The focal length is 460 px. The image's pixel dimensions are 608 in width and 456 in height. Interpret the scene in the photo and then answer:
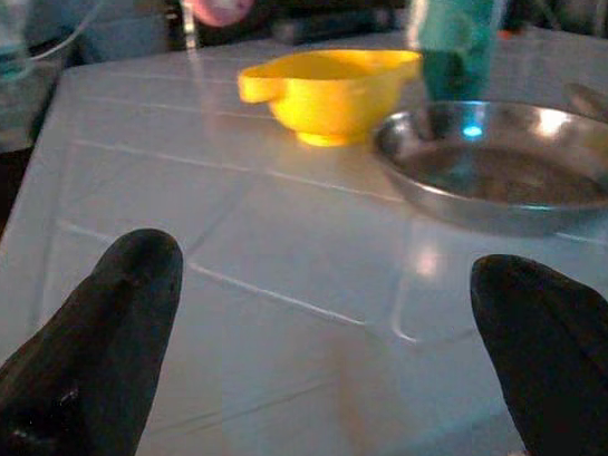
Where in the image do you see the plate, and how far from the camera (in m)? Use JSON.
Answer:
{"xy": [517, 164], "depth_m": 0.311}

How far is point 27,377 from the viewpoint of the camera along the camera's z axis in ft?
0.19

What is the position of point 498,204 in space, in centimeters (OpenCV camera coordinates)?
(9.3, -1.1, 21.9)

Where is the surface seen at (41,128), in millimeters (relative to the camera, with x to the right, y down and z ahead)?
(-285, -108, 490)

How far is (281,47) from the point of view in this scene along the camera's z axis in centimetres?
72.4

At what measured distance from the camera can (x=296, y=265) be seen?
0.754 ft

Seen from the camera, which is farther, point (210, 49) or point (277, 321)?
point (210, 49)

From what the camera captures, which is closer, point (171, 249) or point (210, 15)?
point (171, 249)

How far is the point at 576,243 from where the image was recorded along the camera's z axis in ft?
0.77

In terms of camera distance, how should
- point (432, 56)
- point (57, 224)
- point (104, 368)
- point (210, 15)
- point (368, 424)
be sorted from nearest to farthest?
point (104, 368) → point (368, 424) → point (57, 224) → point (432, 56) → point (210, 15)

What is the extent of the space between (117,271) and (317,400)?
0.11 meters

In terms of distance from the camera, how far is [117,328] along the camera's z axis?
6.7 centimetres

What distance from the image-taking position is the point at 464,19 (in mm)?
363

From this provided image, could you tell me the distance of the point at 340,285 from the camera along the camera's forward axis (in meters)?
0.21

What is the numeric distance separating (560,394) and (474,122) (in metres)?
0.29

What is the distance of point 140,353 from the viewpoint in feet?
0.25

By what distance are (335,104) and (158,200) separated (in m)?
0.14

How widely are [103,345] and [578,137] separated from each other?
330 millimetres
